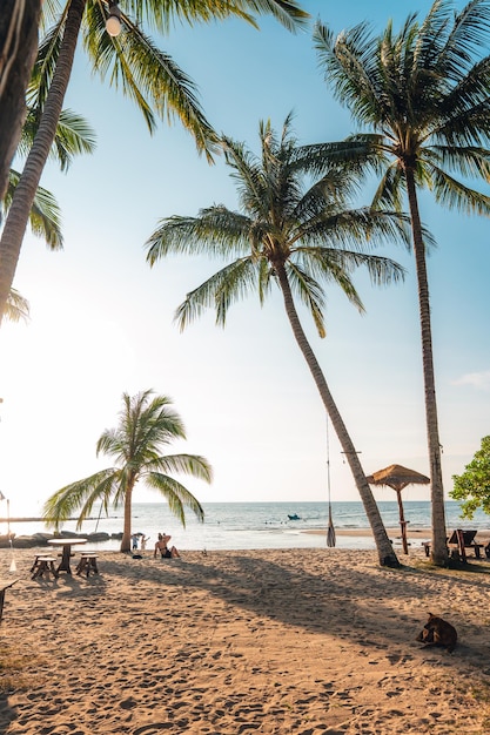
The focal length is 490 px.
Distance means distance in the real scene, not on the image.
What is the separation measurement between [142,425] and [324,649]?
13.1 metres

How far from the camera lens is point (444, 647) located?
18.9 ft

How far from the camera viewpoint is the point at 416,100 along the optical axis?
12273mm

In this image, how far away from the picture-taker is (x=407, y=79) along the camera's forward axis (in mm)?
12281

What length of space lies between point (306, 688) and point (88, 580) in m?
8.08

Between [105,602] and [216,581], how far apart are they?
2.93 metres

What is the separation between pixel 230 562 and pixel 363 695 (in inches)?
405

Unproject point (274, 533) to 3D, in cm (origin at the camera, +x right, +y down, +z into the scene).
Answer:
(283, 1600, 4688)

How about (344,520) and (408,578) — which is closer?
(408,578)

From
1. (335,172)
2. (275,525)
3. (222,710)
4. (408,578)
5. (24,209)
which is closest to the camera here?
(222,710)

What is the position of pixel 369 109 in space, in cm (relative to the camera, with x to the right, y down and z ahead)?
(338, -700, 1322)

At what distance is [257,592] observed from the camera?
9.62m

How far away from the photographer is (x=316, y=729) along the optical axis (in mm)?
3922

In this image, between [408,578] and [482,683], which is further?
[408,578]

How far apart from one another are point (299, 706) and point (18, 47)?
509 centimetres

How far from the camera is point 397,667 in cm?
521

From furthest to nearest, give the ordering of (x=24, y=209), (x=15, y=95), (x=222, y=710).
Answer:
(x=24, y=209) > (x=222, y=710) > (x=15, y=95)

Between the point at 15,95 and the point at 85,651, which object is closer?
the point at 15,95

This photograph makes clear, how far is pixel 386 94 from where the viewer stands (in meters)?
12.5

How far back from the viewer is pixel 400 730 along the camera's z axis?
3.84m

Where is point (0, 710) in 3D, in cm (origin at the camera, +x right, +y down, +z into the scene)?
(-215, 303, 429)

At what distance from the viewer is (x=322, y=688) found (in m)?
4.75

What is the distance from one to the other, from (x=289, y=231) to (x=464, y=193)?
5128 mm
